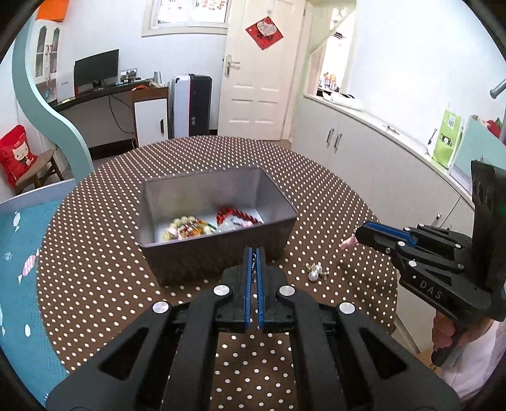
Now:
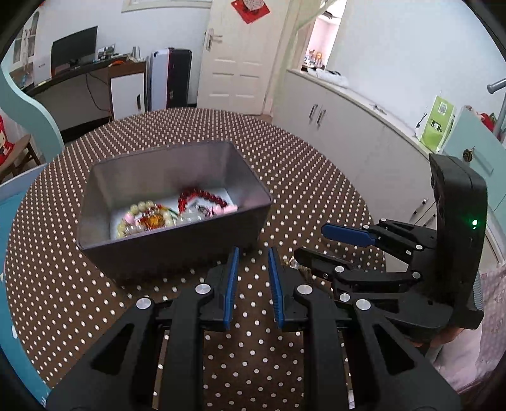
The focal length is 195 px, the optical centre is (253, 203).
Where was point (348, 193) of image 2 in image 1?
[362, 211]
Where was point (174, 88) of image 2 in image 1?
[196, 114]
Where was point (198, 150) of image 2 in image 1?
[233, 175]
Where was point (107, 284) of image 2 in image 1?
[152, 284]
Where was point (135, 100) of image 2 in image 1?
[158, 125]
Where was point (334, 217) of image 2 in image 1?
[349, 232]
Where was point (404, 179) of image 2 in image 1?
[418, 196]
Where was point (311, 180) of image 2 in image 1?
[328, 200]
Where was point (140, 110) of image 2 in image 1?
[163, 134]
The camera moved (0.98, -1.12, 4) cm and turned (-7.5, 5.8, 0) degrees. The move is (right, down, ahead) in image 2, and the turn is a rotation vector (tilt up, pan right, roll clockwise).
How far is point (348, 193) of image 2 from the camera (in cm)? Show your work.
In image 1: (362, 211)
Lens distortion: too large to triangulate
Estimated depth: about 29.0 cm
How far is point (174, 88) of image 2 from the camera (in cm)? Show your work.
In image 1: (196, 114)
Lens distortion: too large to triangulate
Estimated depth: about 133.3 cm
